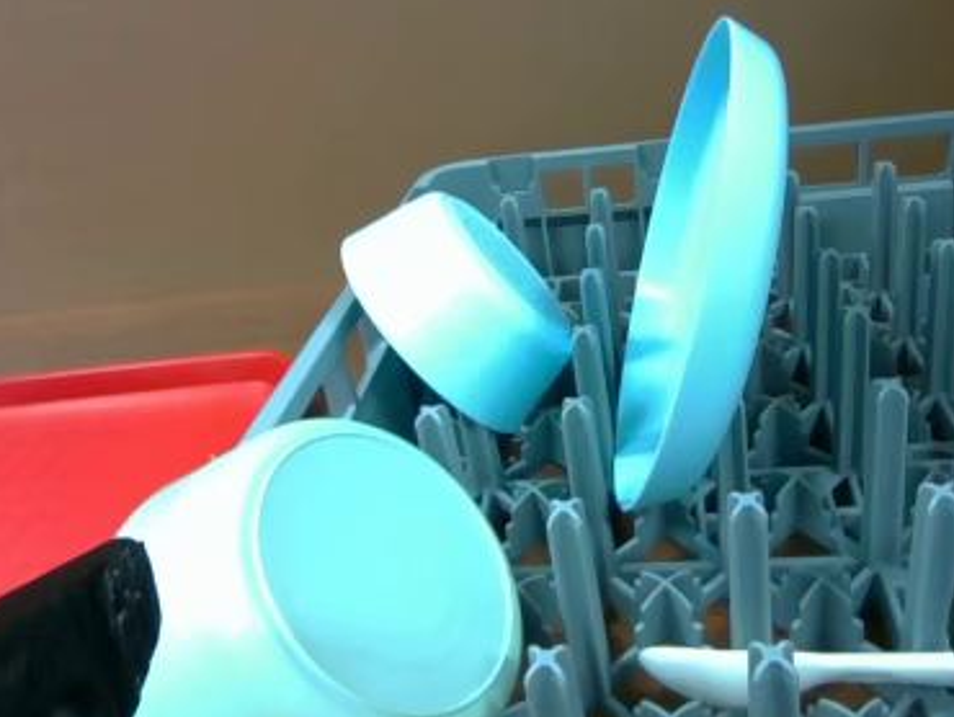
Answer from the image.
Operator: How far does the TCP still need to travel forward to reach the level of the light blue bowl near (720, 202)? A rough figure will do. Use a full sentence.
Robot: The forward distance from the fingertips along the approach axis to the light blue bowl near (720, 202) is 150 mm.
Operator: Please say whether the light blue bowl near (720, 202) lies to the right of the robot's hand.
Robot: yes
